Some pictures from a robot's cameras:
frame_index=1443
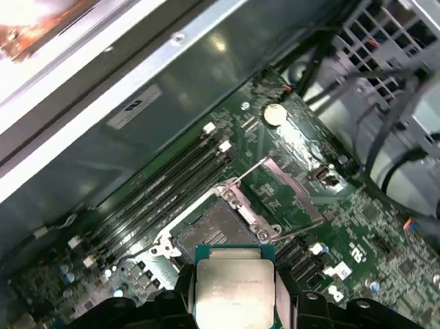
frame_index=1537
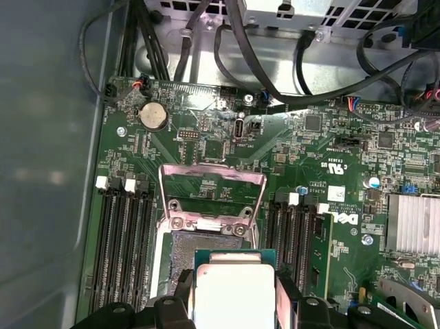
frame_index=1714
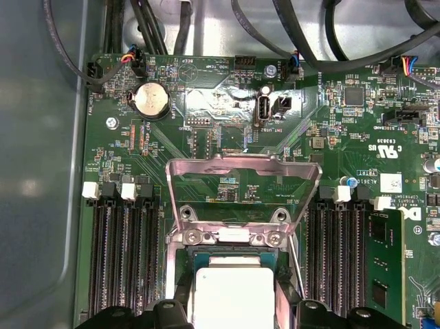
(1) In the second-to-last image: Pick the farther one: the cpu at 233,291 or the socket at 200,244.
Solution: the socket
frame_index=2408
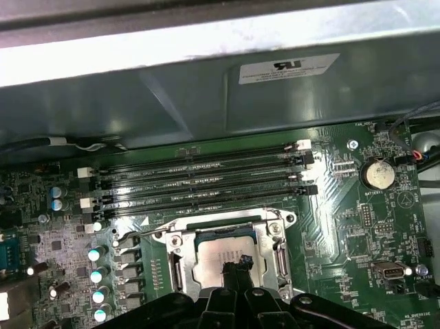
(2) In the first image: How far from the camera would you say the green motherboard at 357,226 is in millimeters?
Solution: ~244 millimetres
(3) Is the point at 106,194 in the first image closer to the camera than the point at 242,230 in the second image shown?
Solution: no
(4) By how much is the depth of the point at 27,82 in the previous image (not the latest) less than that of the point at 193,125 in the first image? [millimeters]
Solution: 132 millimetres
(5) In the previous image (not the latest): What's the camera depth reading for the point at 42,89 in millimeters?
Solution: ~125 millimetres
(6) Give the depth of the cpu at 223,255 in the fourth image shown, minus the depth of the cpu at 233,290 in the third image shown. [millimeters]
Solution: 42 millimetres
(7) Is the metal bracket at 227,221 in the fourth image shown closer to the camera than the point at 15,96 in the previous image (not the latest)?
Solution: no
